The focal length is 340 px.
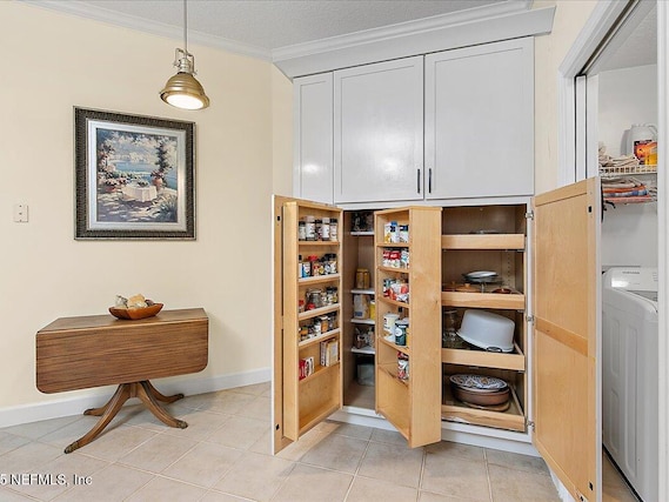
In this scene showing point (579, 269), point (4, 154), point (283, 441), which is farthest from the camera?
point (4, 154)

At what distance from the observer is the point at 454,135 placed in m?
1.99

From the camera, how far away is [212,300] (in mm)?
2725

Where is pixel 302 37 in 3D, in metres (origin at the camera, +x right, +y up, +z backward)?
(-0.24, 1.64, -2.59)

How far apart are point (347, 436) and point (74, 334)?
1720mm

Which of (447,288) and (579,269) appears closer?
(579,269)

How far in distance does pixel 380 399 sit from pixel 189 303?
63.2 inches

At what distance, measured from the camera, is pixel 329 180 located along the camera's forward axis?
228 cm

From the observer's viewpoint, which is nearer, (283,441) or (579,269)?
(579,269)

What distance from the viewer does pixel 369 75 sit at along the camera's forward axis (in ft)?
7.08

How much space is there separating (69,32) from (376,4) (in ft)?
6.82

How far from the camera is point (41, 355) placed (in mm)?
1887

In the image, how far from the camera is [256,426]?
2215 mm

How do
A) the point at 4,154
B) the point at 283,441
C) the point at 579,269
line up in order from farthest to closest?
the point at 4,154 → the point at 283,441 → the point at 579,269

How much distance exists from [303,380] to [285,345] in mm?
261

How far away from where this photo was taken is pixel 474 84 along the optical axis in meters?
1.94

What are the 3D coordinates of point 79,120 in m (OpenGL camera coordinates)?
(-1.74, 0.89, -2.32)

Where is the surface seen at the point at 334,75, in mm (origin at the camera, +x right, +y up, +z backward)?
(1, 1165, -2243)

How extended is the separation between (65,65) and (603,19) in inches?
119

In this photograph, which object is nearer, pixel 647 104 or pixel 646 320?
pixel 646 320

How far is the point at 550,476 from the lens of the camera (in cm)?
171

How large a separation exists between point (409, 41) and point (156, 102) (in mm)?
1864

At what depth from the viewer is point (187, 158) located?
2605mm
